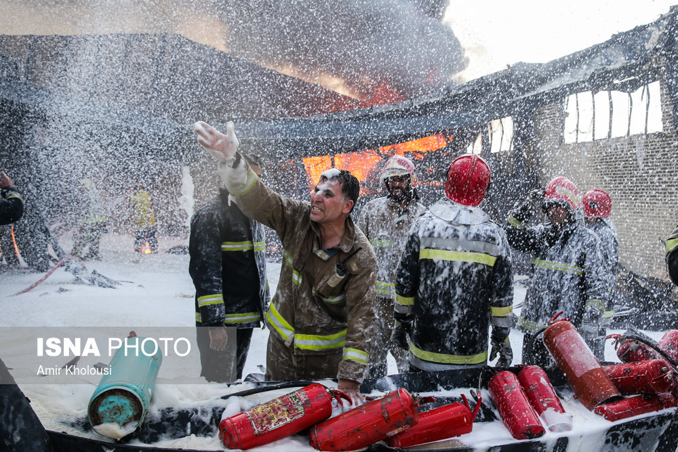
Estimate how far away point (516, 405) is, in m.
1.750
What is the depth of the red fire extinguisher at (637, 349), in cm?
224.6
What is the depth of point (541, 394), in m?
1.825
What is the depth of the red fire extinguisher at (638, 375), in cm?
191.0
